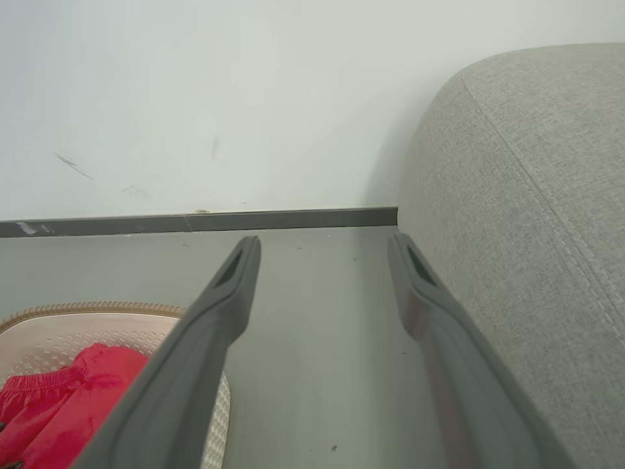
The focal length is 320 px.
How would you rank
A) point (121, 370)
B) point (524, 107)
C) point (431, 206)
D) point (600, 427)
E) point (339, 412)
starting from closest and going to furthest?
1. point (600, 427)
2. point (524, 107)
3. point (431, 206)
4. point (121, 370)
5. point (339, 412)

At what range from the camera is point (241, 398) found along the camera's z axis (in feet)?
1.42

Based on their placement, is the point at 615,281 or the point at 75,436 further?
the point at 75,436

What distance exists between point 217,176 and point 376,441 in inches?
17.84

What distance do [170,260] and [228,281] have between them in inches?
22.33

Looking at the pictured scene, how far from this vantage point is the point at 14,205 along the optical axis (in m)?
0.61

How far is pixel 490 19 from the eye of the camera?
1.150 ft

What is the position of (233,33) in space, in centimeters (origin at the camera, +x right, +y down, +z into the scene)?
(-9.4, -24.0, 37.2)

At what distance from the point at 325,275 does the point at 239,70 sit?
0.34 m

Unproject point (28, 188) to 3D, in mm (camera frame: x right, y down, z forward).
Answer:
(-533, -87, 574)

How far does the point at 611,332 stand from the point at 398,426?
1.079 feet

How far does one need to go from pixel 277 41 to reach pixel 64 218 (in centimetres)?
56.8

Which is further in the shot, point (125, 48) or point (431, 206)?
point (125, 48)

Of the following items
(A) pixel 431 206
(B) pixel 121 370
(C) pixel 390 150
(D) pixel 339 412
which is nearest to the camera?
(A) pixel 431 206

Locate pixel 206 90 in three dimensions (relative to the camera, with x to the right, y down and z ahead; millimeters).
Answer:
(-144, -197, 427)

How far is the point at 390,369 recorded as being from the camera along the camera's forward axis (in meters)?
0.45

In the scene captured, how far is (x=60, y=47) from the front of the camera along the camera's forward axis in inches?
15.18

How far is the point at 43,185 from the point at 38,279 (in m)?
0.18

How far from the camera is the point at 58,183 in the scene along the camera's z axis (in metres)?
0.56

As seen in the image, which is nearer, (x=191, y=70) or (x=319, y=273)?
(x=191, y=70)

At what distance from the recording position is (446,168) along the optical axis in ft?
0.94

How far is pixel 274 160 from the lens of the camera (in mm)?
513

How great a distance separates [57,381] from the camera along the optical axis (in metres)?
0.35
